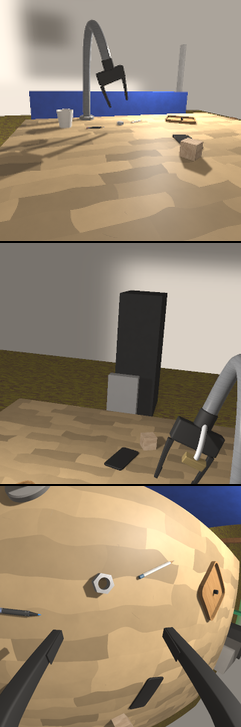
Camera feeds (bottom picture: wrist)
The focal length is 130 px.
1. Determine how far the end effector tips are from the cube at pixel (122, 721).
43 cm
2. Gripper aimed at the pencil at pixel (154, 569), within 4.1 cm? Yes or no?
no
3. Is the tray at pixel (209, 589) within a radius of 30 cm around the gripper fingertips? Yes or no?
no
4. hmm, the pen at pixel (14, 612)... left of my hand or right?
left
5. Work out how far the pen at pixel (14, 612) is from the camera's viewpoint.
17 cm
